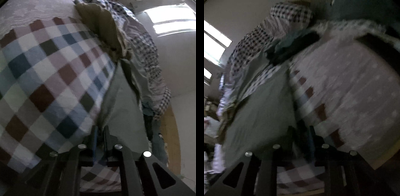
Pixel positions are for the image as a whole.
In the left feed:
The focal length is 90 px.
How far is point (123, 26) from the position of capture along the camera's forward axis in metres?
0.590

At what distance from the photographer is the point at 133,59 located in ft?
1.869

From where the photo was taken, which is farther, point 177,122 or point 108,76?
point 177,122

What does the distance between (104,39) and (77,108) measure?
226 mm

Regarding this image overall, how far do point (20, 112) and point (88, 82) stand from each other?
110 millimetres

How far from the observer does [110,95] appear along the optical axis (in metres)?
0.189

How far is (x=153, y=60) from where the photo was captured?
2.739ft

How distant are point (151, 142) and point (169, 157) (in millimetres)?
406

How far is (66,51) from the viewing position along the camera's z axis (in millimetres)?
123

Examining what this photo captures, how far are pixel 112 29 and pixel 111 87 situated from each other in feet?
0.546

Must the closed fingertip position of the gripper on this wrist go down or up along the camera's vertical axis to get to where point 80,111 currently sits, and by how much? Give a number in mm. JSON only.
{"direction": "up", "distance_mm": 25}

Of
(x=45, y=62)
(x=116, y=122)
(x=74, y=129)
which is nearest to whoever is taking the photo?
(x=45, y=62)

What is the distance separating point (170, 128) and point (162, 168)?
55.21 inches

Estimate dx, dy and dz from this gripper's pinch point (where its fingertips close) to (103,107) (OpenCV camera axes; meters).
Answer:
(0.008, -0.027, 0.037)

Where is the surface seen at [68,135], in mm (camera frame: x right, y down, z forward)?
(-38, 49, 110)

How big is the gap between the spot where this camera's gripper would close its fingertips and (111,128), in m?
0.043

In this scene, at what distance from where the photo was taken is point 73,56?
0.436 ft

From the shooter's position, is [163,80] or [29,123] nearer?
[29,123]

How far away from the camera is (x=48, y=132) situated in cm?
9.2

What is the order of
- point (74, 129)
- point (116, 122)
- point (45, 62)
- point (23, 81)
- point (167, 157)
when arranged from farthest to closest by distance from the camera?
1. point (167, 157)
2. point (116, 122)
3. point (74, 129)
4. point (45, 62)
5. point (23, 81)

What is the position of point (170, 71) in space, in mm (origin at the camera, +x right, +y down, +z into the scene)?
(1163, -460, 1112)

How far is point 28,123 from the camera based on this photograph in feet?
0.252

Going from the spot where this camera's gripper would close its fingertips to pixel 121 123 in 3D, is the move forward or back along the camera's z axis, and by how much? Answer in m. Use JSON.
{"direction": "forward", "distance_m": 0.063}

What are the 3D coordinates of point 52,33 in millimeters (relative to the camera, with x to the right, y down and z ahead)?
(-70, -101, 105)

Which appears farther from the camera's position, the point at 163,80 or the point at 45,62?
the point at 163,80

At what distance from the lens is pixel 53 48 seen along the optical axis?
0.106 metres

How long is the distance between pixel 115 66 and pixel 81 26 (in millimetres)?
156
